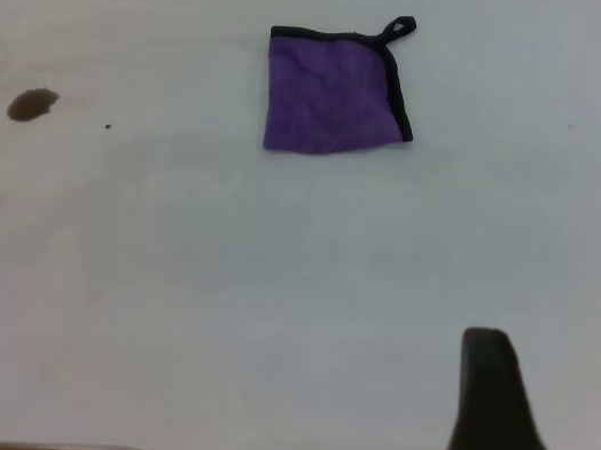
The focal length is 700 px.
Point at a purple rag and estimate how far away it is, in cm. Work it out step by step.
Pixel: (336, 100)
Edge pixels: (270, 82), (400, 86)
Apparent size = √((400 - 270)² + (86 - 82)²) = 130 px
Actual size ≈ 10.6 cm
Depth = focal length × actual size / apparent size = 700 × 10.6 / 130 = 57.1 cm
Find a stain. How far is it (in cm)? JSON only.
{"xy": [33, 104], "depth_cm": 56.9}
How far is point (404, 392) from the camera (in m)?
0.46
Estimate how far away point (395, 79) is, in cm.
57.5
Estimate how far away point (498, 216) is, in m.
0.53
